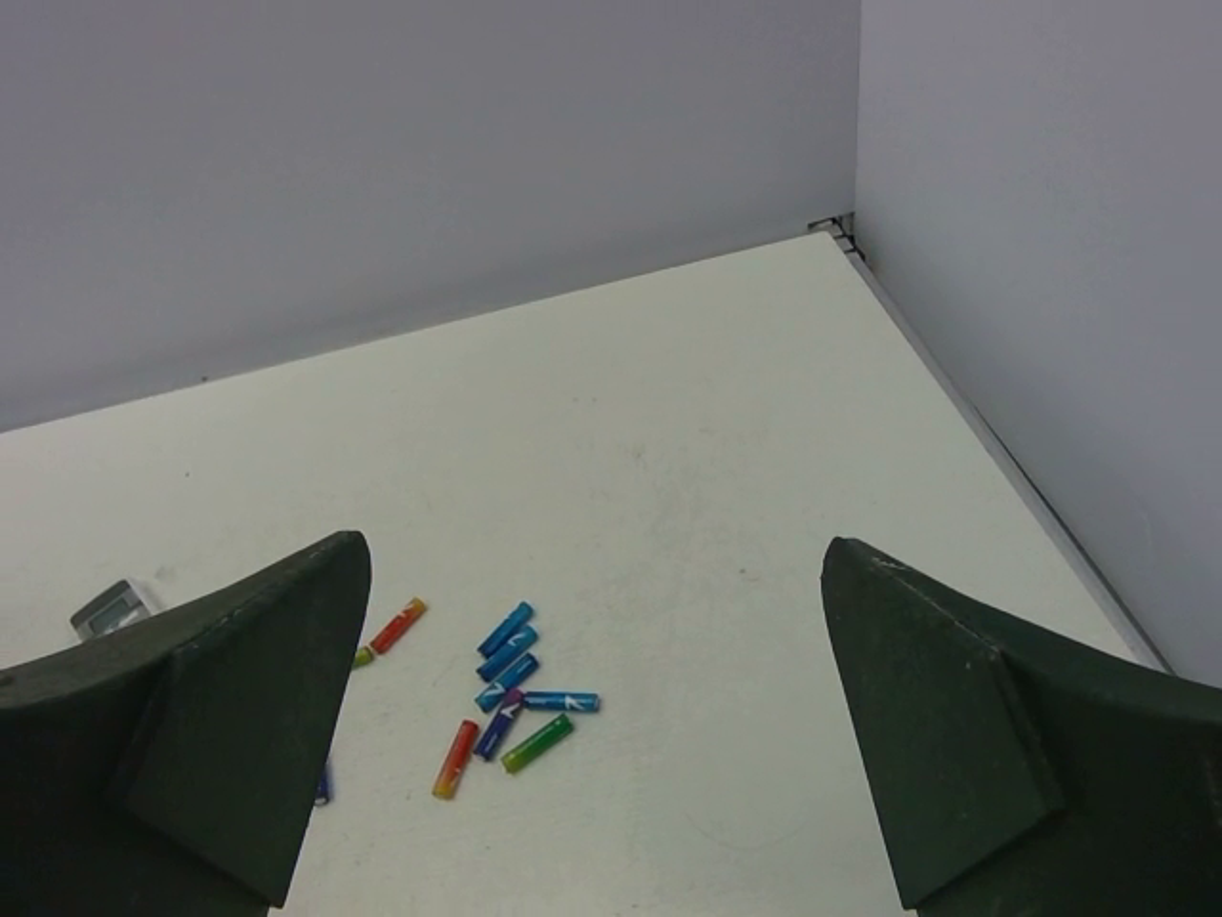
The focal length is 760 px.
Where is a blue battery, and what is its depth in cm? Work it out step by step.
Location: (527, 635)
Opposite edges: (480, 678), (534, 629)
Size in the image = sqrt((534 - 480)^2 + (678 - 629)^2) = 73 px
Actual size ≈ 4.3 cm
Depth = focal length * actual size / size in the image = 760 * 4.3 / 73 = 44.8 cm
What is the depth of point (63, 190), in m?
0.653
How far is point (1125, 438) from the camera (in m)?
0.420
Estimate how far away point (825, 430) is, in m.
0.549
